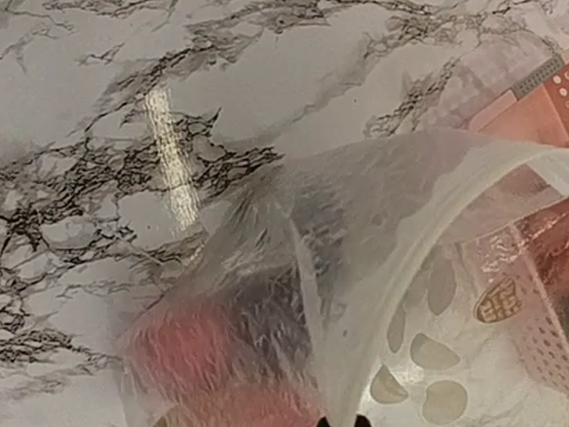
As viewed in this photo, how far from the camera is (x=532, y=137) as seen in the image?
0.418 meters

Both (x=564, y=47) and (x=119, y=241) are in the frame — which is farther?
(x=564, y=47)

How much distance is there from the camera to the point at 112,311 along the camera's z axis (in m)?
0.310

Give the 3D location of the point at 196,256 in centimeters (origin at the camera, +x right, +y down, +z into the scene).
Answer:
(-6.2, 3.0, 32.7)

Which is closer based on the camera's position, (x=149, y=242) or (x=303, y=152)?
(x=149, y=242)

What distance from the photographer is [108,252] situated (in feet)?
1.022

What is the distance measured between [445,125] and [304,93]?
0.436 feet

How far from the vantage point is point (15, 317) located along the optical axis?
291 mm

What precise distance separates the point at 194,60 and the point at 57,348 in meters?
0.232

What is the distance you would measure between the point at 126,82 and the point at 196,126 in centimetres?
6.3

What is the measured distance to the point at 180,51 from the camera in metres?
0.331

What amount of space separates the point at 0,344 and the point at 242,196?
21.1 centimetres

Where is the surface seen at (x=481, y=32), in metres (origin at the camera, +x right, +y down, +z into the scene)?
(0.193, -0.181, 0.411)

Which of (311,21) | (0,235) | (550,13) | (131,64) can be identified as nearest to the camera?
(0,235)

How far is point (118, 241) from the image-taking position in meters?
0.314

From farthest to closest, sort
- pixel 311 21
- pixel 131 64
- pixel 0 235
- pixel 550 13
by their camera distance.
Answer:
pixel 550 13
pixel 311 21
pixel 131 64
pixel 0 235

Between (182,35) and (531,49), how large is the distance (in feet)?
1.177

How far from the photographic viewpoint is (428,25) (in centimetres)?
39.3

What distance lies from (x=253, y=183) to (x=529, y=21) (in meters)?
0.359

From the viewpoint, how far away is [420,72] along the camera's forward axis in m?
0.387

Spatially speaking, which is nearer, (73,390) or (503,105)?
(73,390)

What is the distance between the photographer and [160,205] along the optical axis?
0.324 m

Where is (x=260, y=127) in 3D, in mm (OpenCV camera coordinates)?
(-19, -64, 346)
